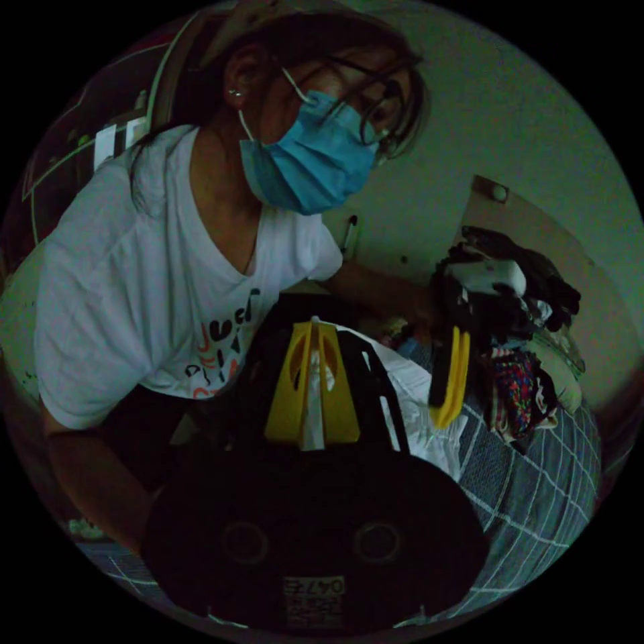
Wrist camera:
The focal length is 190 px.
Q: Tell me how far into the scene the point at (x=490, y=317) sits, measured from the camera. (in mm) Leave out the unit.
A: 409
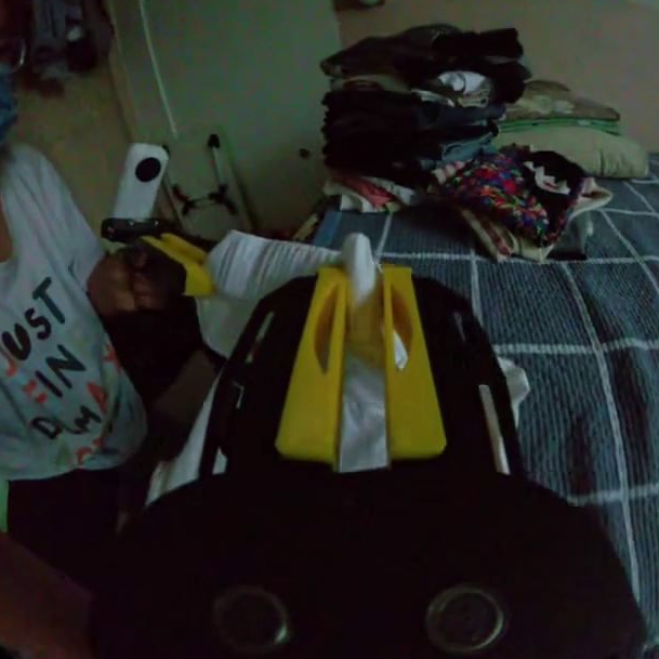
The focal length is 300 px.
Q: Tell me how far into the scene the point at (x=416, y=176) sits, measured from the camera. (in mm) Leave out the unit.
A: 566
